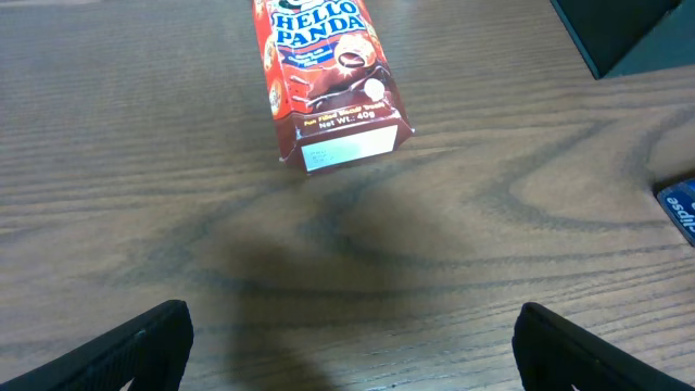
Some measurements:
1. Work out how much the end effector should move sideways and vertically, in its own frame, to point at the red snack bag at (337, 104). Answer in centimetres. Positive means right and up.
-0.6, 3.2
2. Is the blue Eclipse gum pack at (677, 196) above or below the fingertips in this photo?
above
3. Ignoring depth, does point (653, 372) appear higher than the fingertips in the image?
no
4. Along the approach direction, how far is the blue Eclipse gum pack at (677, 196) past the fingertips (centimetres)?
12.1
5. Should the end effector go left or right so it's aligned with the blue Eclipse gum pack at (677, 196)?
right
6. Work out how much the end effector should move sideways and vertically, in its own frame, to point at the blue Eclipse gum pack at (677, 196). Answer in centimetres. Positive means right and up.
20.1, -2.2
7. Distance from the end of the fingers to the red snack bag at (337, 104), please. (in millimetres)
127
